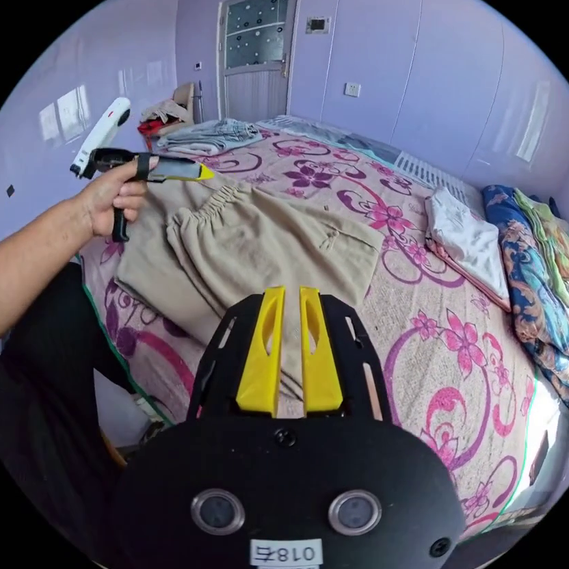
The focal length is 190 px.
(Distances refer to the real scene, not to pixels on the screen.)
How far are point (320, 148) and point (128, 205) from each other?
0.780 metres

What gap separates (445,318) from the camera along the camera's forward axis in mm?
272

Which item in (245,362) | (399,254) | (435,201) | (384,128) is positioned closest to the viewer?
(245,362)

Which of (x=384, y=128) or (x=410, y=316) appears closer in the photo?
(x=410, y=316)

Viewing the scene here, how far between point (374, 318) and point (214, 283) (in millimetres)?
240

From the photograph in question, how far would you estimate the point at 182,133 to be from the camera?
1.966 feet

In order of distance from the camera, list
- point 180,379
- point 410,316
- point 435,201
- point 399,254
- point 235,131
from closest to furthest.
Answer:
point 180,379
point 410,316
point 399,254
point 435,201
point 235,131

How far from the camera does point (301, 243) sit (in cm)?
30.1

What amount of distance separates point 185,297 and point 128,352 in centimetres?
13.2

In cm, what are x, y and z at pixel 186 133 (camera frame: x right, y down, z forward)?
(-40.8, -62.0, 59.4)

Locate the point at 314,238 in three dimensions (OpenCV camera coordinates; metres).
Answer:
(0.047, -0.074, 0.301)

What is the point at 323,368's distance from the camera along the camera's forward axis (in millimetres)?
70

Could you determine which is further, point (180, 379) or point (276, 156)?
point (276, 156)

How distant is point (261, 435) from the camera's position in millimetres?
44

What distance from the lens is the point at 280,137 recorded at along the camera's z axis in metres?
0.785

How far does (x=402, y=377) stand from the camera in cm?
21.4

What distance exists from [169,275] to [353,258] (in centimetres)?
29.1

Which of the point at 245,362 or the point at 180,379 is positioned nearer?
the point at 245,362

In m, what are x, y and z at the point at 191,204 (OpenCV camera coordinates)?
(-0.198, -0.170, 0.366)

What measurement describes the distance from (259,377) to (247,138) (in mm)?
870

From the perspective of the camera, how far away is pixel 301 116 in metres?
1.196

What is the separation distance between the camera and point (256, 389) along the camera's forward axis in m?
0.063

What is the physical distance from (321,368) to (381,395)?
25mm
